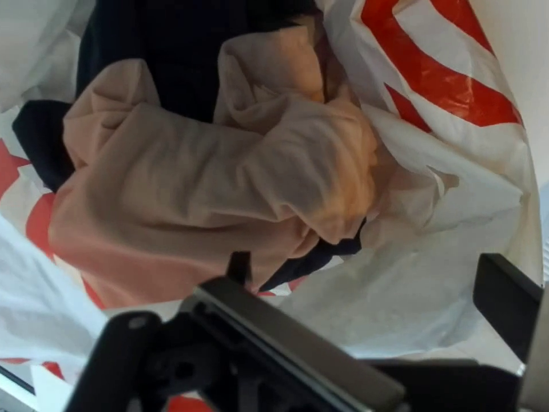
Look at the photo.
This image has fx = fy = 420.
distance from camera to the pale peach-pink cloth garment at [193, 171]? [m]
0.248 meters.
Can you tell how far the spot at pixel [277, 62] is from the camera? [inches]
10.9 inches.
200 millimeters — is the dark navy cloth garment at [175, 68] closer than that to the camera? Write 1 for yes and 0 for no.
0
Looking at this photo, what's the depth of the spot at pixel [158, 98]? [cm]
26.4 centimeters.
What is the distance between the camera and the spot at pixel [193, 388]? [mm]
115 millimeters.
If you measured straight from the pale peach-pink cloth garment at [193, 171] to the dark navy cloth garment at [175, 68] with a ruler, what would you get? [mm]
67 millimeters.
